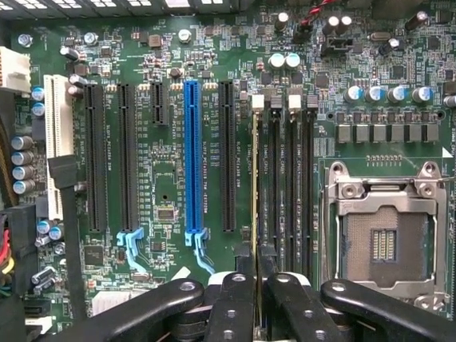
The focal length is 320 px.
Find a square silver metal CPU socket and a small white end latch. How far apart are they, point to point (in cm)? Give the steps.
Square silver metal CPU socket: at (384, 242), depth ≈ 19.0 cm
Small white end latch: at (257, 102), depth ≈ 17.2 cm
Difference in the image plane ≈ 11.3 cm
Depth difference = 19.0 - 17.2 = 1.8 cm
Straight-line distance = √(difference in the image plane² + depth difference²) = √(11.3² + 1.8²) = 11.4 cm
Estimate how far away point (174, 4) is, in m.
0.178
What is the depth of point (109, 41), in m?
0.192
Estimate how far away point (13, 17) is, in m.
0.190
